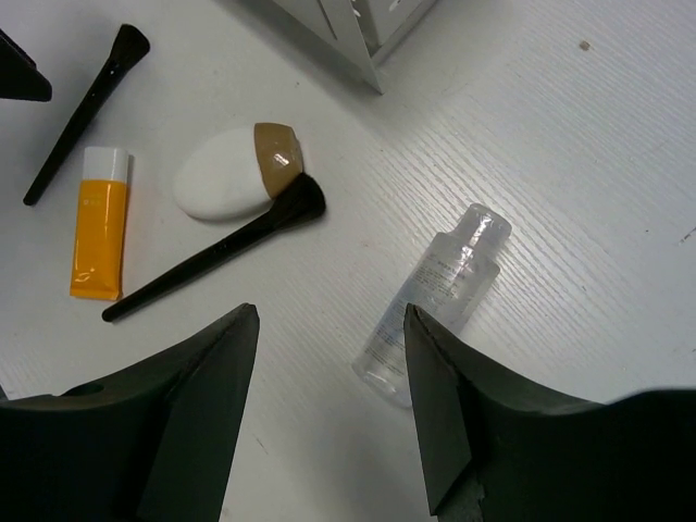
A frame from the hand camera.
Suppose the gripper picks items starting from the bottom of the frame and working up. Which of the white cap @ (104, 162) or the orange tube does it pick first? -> The orange tube
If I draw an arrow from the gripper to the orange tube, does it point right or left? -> Left
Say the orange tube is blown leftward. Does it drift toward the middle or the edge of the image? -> The edge
